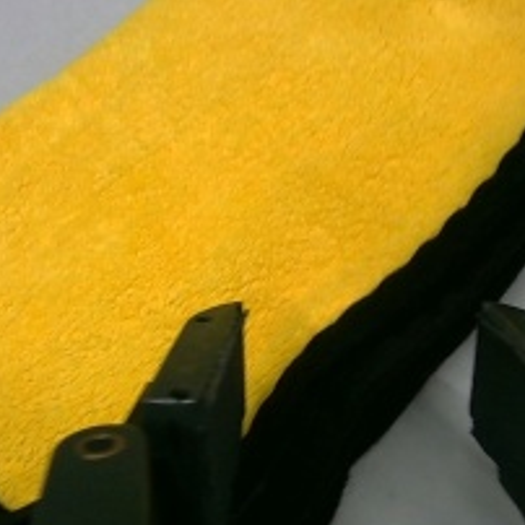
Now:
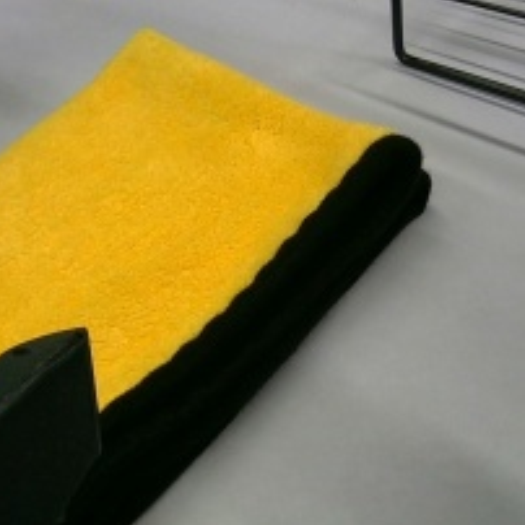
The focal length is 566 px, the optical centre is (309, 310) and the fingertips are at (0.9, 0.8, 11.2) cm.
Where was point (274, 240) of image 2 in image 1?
[504, 124]
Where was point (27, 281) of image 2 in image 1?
[189, 173]
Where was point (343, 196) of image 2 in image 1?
out of view
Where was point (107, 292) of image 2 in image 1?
[297, 185]
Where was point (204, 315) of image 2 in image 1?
[433, 211]
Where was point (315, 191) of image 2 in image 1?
out of view
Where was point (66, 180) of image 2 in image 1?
[209, 56]
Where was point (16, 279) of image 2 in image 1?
[175, 170]
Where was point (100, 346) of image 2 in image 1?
[302, 247]
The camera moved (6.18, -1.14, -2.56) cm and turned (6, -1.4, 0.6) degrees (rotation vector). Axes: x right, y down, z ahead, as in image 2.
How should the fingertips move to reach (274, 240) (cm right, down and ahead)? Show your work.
Same point in image 1: (504, 124)
Lens distortion: small
Corrected for the turn = (504, 124) rotated by (-6, 1.4, -0.6) degrees = (512, 184)
Disparity in x = 512 - 274 = 238 px
Pixels from centre = 512 - 309 = 203 px
Depth = (focal length · move right - pixels from centre · move ahead) / disparity = (566 · 6.18 - 203 · (-2.56)) / 238 = (3497.88 - (-519.68)) / 238 = 4017.56 / 238 = 16.9 cm
Right of the camera = (x - centre x) · depth / focal length = (274 - 309) · 16.9 / 566 = -1.0 cm
Down from the camera = (y - centre y) · depth / focal length = (240 - 310) · 16.9 / 566 = -2.1 cm
From the fingertips = (right, down, depth) - fingertips = (-1.0, -2.1, 16.9) - (0.9, 0.8, 11.2) = (-1.9, -2.9, 5.7) cm
Between the fingers? no
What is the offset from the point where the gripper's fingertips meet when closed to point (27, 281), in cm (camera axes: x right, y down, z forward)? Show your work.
Same point in image 1: (189, 173)
Lens distortion: small
Corrected for the turn = (189, 173) rotated by (-6, 1.4, -0.6) degrees = (204, 236)
Disparity in x = 204 - 27 = 177 px
Pixels from centre = 204 - 309 = -105 px
Depth = (focal length · move right - pixels from centre · move ahead) / disparity = (566 · 6.18 - (-105) · (-2.56)) / 177 = (3497.88 - 268.8) / 177 = 3229.08 / 177 = 18.2 cm
Right of the camera = (x - centre x) · depth / focal length = (27 - 309) · 18.2 / 566 = -9.1 cm
Down from the camera = (y - centre y) · depth / focal length = (281 - 310) · 18.2 / 566 = -0.9 cm
From the fingertips = (right, down, depth) - fingertips = (-9.1, -0.9, 18.2) - (0.9, 0.8, 11.2) = (-10.0, -1.7, 7.0) cm
Between the fingers? no
